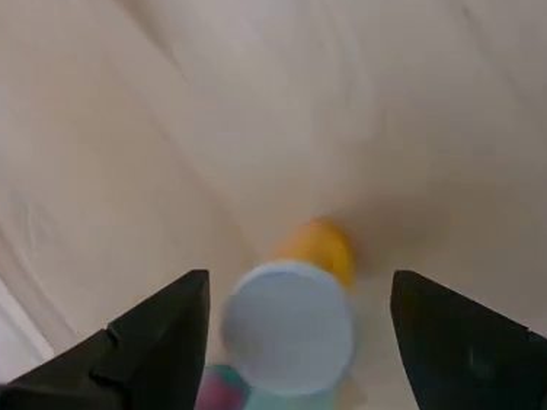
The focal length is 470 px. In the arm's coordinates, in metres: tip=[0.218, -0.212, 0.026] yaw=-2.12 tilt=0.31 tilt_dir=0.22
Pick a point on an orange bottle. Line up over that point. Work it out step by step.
Orange bottle: at (317, 249)
Spot straight below the gripper: (310, 293)
Offset right in the picture ≈ -0.001 m
Offset up in the picture ≈ 0.007 m
Picture right, in the arm's axes = (cos(yaw), sin(yaw)) = (cos(-2.12), sin(-2.12)) = (-0.522, -0.853)
Picture up, in the arm's axes = (-sin(yaw), cos(yaw)) = (0.853, -0.522)
Move = offset right * picture right + offset up * picture up = -0.001 * (-0.522, -0.853) + 0.007 * (0.853, -0.522) = (0.006, -0.003) m
Goal = tip + move = (0.218, -0.212) + (0.006, -0.003) = (0.224, -0.215) m
Length of the move = sqrt(0.006^2 + (-0.003)^2) = 0.007 m
Lined up to begin with (within 0.02 m)? 0.007 < 0.02, so yes
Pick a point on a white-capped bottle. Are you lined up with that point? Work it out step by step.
White-capped bottle: at (290, 327)
Spot straight below the gripper: (310, 293)
Offset right in the picture ≈ -0.002 m
Offset up in the picture ≈ -0.002 m
Picture right, in the arm's axes = (cos(yaw), sin(yaw)) = (cos(-2.12), sin(-2.12)) = (-0.522, -0.853)
Picture up, in the arm's axes = (-sin(yaw), cos(yaw)) = (0.853, -0.522)
Move = offset right * picture right + offset up * picture up = -0.002 * (-0.522, -0.853) + (-0.002) * (0.853, -0.522) = (-0.001, 0.003) m
Goal = tip + move = (0.218, -0.212) + (-0.001, 0.003) = (0.217, -0.209) m
Length of the move = sqrt((-0.001)^2 + 0.003^2) = 0.003 m
Lined up (within 0.02 m)? 0.003 < 0.02, so yes
